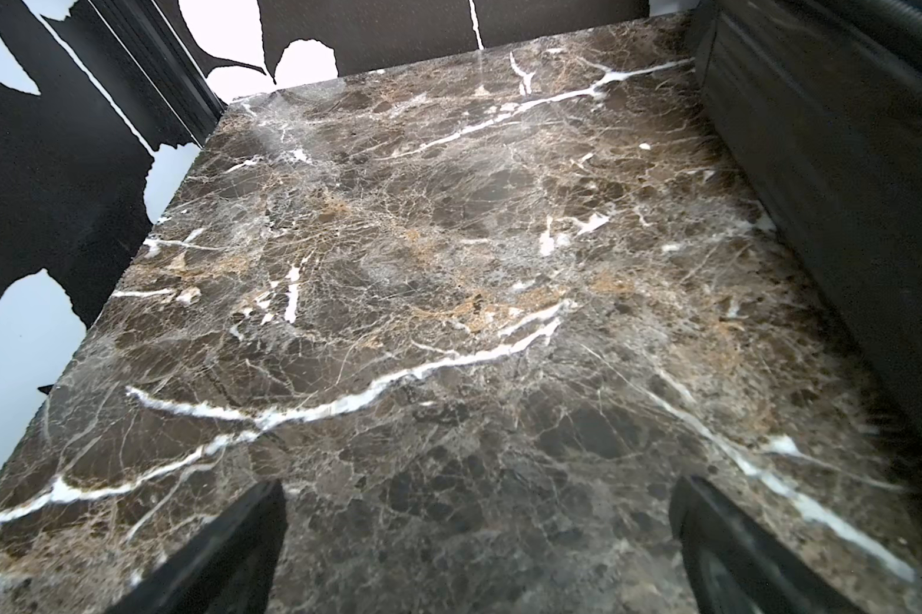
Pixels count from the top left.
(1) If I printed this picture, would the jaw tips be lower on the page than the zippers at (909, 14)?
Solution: Yes.
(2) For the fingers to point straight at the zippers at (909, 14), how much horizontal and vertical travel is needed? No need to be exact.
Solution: Go 13 centimeters to the right and 10 centimeters up.
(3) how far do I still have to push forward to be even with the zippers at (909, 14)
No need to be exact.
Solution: 7 centimeters or so.
